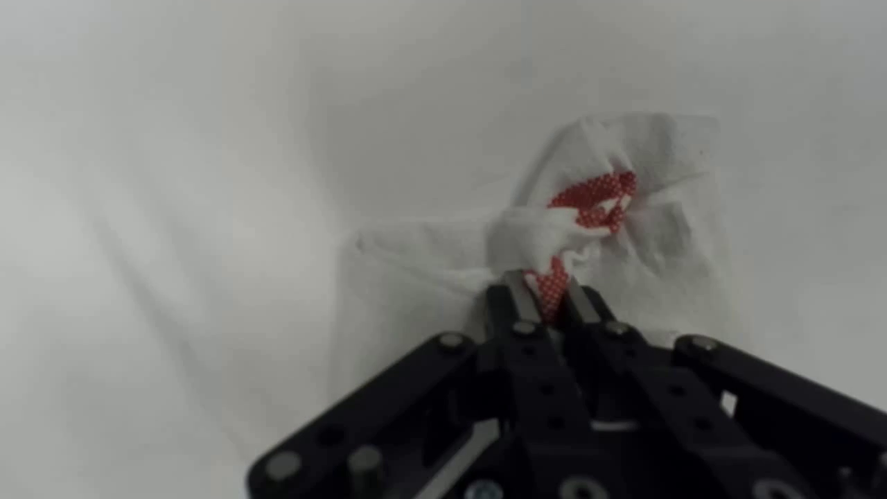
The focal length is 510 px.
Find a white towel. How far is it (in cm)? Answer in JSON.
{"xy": [617, 212], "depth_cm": 16.6}
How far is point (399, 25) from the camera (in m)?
0.167
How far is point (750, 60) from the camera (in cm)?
16.7
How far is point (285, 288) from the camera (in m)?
0.186
